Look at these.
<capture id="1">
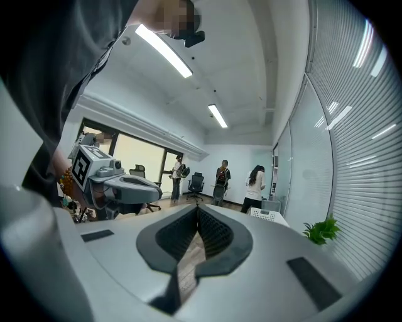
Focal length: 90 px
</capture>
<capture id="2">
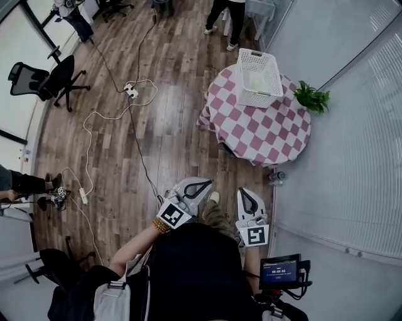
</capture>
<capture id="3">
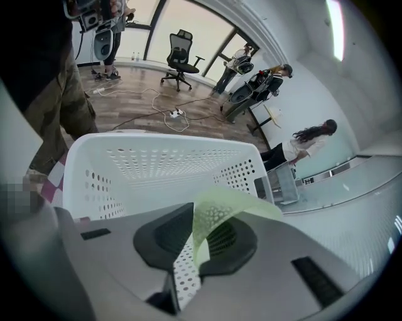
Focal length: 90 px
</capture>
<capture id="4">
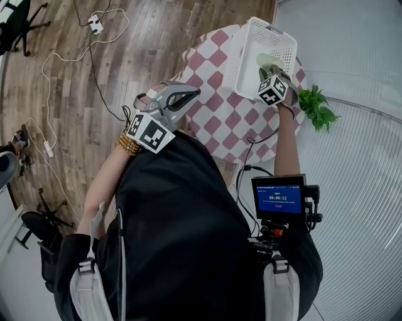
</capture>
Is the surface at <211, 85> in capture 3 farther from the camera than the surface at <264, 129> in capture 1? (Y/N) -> N
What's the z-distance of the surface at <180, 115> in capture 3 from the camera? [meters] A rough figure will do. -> 1.5
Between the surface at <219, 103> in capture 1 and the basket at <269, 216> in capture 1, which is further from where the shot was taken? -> surface at <219, 103> in capture 1
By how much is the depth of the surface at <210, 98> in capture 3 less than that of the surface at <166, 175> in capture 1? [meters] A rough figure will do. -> 1.3
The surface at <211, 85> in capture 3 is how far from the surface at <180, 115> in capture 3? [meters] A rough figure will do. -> 2.0
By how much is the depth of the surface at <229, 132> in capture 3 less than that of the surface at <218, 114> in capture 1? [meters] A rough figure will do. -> 0.6
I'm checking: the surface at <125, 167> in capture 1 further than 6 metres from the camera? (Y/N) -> N
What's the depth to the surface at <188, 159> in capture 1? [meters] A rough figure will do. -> 4.2
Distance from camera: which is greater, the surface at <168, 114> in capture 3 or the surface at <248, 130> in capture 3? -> surface at <248, 130> in capture 3
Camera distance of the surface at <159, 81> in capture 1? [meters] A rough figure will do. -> 2.1
